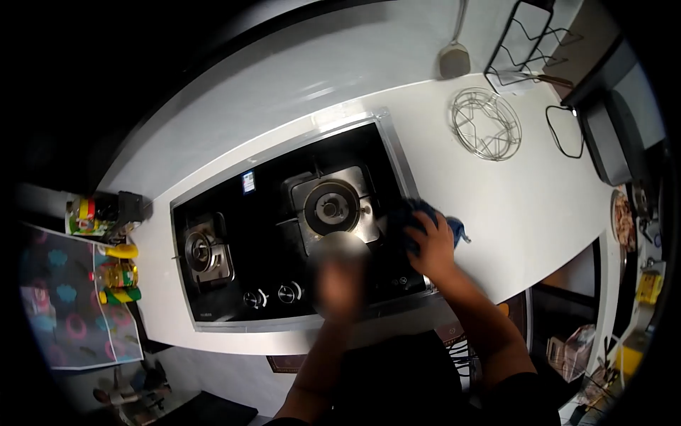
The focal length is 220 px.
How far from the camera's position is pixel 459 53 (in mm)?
364

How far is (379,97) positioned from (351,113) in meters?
0.131

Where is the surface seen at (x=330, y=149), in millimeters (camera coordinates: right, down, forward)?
(-28, -153, 513)

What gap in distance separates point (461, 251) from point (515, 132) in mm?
357

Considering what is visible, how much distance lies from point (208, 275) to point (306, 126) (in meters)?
0.507

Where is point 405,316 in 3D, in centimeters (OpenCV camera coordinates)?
(14.6, 24.1, 45.3)

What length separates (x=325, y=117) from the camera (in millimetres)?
543

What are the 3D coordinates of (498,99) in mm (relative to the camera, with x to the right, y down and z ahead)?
(406, -294, 406)

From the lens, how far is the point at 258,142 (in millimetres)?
580

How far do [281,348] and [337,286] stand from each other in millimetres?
327

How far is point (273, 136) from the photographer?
22.57 inches

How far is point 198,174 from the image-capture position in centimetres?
60.7

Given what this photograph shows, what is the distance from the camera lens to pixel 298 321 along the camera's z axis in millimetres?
494

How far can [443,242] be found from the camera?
376 mm

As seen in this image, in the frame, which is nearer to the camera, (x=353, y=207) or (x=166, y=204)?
(x=353, y=207)

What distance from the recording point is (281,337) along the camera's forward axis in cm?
50.9

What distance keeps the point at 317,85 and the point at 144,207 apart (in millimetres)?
818

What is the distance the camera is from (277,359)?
48.69 inches

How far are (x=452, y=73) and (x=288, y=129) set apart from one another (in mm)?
464
